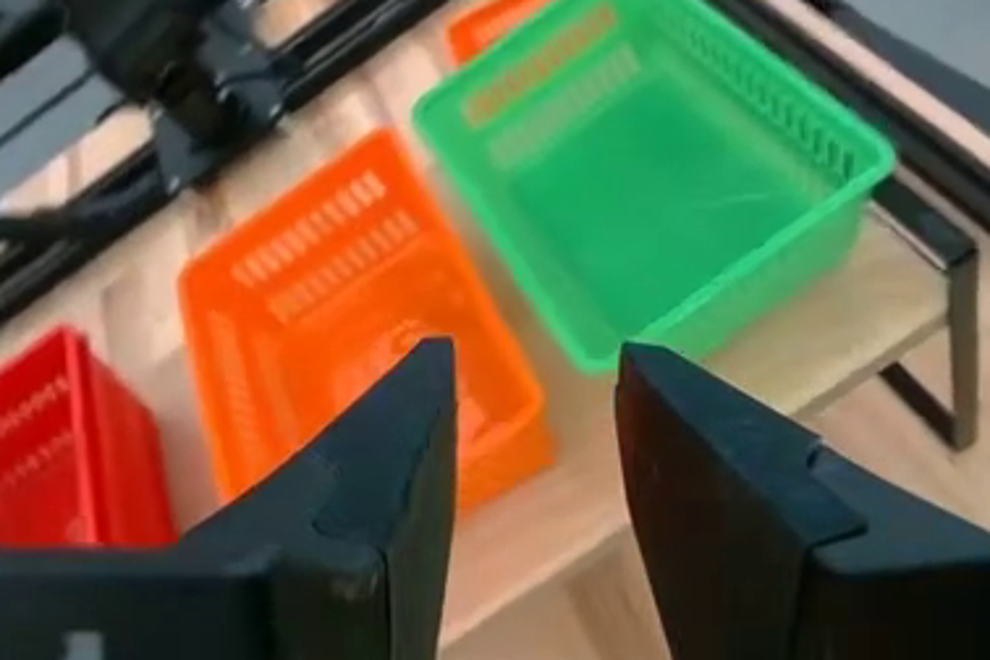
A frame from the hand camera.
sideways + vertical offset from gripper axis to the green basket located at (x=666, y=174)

Right by 0.070 m, down by 0.046 m.

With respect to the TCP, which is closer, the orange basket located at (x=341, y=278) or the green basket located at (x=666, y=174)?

The green basket.

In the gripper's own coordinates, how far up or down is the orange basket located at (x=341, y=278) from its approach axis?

Down by 0.104 m.

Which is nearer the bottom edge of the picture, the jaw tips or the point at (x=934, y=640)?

The point at (x=934, y=640).

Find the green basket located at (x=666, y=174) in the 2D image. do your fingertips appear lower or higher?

Lower.

